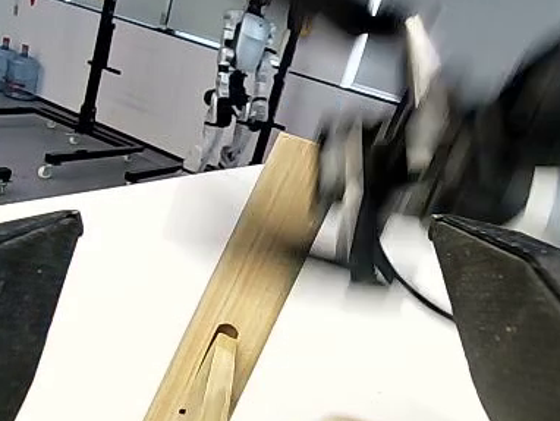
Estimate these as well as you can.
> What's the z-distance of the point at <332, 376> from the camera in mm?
approx. 423 millimeters
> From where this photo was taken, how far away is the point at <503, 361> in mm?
approx. 73 millimeters
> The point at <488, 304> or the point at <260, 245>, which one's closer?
the point at <488, 304>
